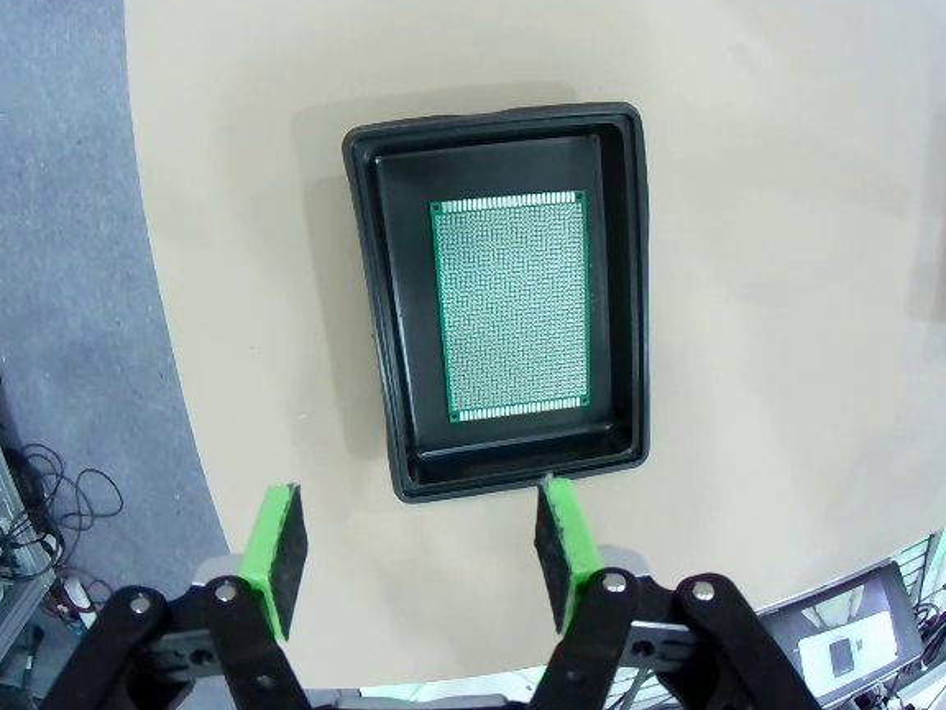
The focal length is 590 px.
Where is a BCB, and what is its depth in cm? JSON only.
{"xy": [514, 308], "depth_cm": 30.3}
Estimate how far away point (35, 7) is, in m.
0.95
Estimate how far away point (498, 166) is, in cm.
28.0
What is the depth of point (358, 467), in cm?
33.0
